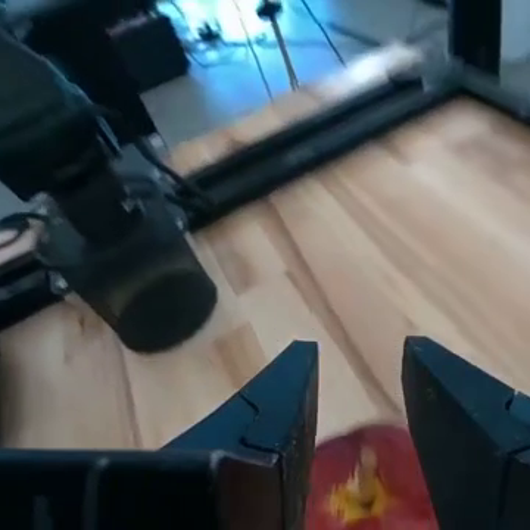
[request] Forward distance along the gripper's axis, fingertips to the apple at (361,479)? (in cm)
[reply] Roughly 4 cm
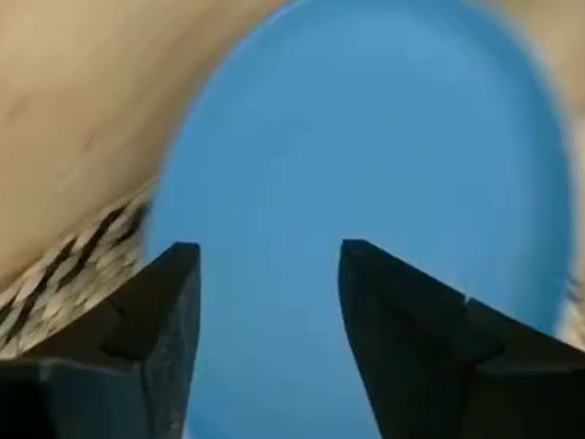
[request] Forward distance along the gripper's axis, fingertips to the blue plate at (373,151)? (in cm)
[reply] Roughly 10 cm
